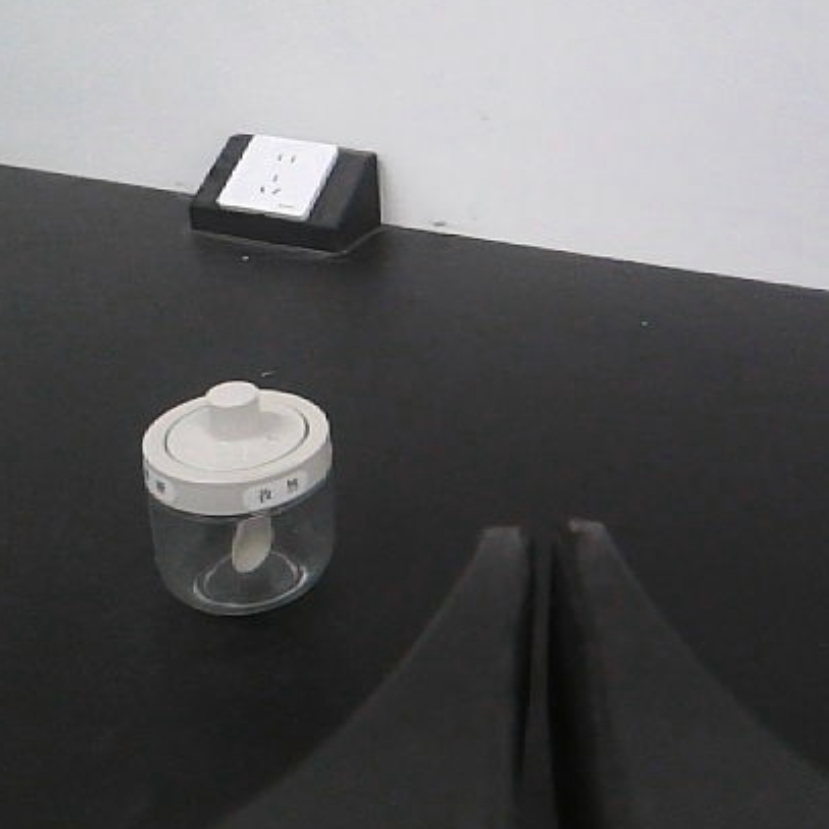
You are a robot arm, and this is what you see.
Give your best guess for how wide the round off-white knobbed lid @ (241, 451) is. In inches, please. 3.1
